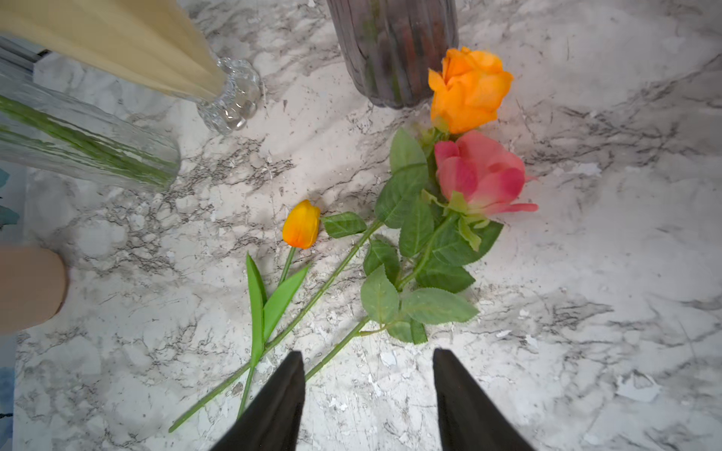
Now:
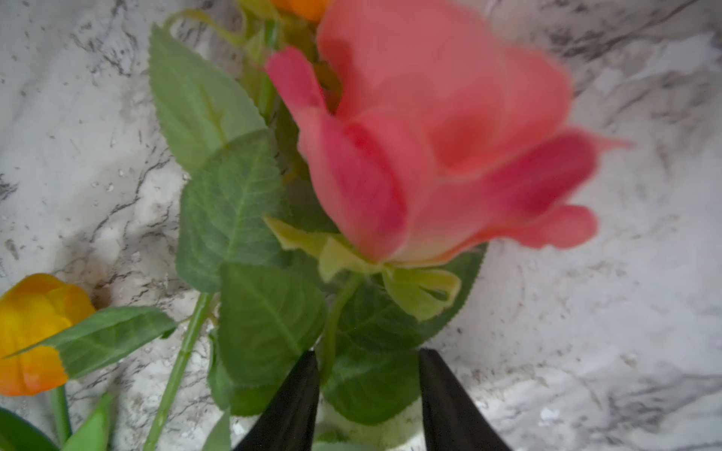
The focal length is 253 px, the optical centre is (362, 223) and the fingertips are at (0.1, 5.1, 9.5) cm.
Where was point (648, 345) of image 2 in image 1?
[572, 284]
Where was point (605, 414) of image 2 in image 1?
[551, 317]
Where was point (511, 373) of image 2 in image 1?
[507, 288]
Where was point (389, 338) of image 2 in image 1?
[452, 258]
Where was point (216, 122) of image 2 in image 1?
[406, 157]
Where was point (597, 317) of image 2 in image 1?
[549, 267]
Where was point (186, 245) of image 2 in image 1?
[383, 196]
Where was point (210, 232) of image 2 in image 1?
[396, 193]
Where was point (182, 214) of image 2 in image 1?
[387, 185]
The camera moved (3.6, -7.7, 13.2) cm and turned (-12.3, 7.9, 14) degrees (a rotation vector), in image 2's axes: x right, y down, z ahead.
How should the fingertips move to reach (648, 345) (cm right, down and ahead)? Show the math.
In image 1: (572, 284)
Lens distortion: small
Without the rotation = (572, 284) rotated by (12.3, -7.9, -14) degrees = (519, 183)
Shift in y = 183 - 345 = -162 px
Pixels from centre = 183 - 223 = -40 px
Depth = (focal length * move down - pixels from centre * move ahead) / shift = (253 * (-7.7) - (-40) * 13.2) / (-162) = (-1948.1 - (-528)) / (-162) = -1420.1 / (-162) = 8.8 cm
Right of the camera ~ 9.9 cm
Down from the camera ~ 4.0 cm
Offset = (right, down, depth) - fingertips = (9.9, 4.0, 8.8) - (0.1, 5.1, 9.5) = (9.8, -1.1, -0.7) cm
If I closed now, would that point be between the fingertips? no
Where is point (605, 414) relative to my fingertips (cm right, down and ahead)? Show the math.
In image 1: (551, 317)
Lens distortion: small
Without the rotation = (551, 317) rotated by (12.3, -7.9, -14) degrees = (505, 216)
Shift in y = 216 - 414 = -198 px
Pixels from centre = 216 - 223 = -7 px
Depth = (focal length * move down - pixels from centre * move ahead) / shift = (253 * (-7.7) - (-7) * 13.2) / (-198) = (-1948.1 - (-92.4)) / (-198) = -1855.7 / (-198) = 9.4 cm
Right of the camera ~ 9.0 cm
Down from the camera ~ 6.7 cm
Offset = (right, down, depth) - fingertips = (9.0, 6.7, 9.4) - (0.1, 5.1, 9.5) = (8.9, 1.6, -0.1) cm
If I closed now, would that point be between the fingertips? no
